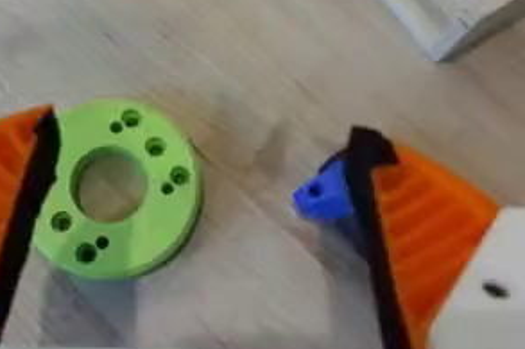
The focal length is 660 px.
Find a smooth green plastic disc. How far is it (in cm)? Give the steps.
Pixel: (103, 251)
Edge pixels: (105, 277), (140, 102)
Apparent size = √((140 - 105)² + (277 - 102)²) = 178 px
Real size ≈ 8.7 cm
Depth = focal length · real size / apparent size = 660 · 8.7 / 178 = 32.3 cm
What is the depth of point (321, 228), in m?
0.332
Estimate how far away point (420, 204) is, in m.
0.176
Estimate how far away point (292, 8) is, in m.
0.374
